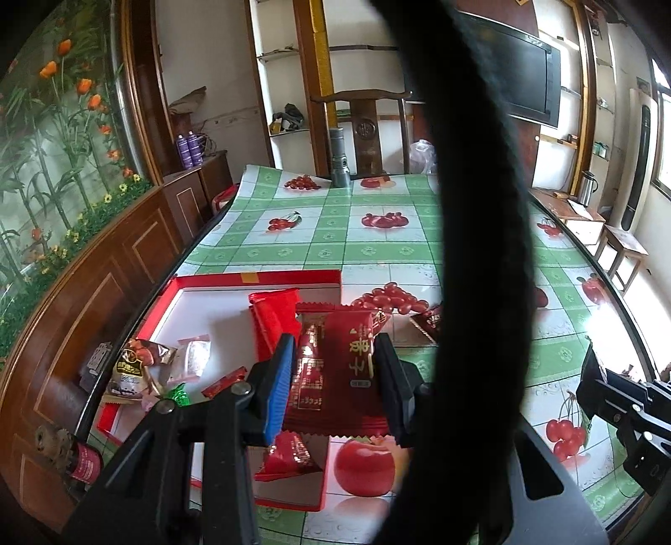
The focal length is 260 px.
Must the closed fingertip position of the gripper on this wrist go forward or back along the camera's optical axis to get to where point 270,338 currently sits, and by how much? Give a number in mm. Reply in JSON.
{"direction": "forward", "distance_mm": 108}

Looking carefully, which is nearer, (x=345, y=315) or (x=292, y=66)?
(x=345, y=315)

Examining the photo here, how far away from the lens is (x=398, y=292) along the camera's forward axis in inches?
12.59

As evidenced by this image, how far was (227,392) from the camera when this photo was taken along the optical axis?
0.073 meters

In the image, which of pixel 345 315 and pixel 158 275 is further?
pixel 158 275

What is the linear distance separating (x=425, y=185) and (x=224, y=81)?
4.923 ft

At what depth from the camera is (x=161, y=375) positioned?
9.37 inches

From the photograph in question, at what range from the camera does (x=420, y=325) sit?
0.828 feet

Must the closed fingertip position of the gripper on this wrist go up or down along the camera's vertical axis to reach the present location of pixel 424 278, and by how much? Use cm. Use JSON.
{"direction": "up", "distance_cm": 3.3}

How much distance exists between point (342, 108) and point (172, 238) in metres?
1.230

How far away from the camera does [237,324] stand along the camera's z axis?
0.297 m

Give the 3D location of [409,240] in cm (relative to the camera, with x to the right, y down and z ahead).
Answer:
(12.6, -6.0, 41.0)

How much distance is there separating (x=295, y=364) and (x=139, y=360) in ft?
0.765

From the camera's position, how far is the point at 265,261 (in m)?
0.404

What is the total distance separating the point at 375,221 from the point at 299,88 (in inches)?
50.26

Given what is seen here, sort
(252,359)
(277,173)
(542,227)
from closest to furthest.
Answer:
(252,359), (542,227), (277,173)

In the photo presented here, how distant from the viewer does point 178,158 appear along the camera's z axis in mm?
1220

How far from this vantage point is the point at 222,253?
1.445 ft

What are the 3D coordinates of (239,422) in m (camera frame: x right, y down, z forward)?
(-0.027, 0.042, 0.062)

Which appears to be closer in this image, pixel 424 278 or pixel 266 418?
pixel 266 418

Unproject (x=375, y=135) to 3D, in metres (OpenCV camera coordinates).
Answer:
(0.191, -0.633, 1.024)

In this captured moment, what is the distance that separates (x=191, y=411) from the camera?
0.215 ft

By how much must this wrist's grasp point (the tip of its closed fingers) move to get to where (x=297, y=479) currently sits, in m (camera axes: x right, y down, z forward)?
(-0.028, 0.131, 0.032)

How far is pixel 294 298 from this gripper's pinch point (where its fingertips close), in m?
0.158

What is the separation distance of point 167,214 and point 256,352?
1300mm

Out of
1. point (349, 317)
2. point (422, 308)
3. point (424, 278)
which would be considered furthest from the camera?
point (424, 278)

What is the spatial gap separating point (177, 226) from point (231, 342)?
1300 mm
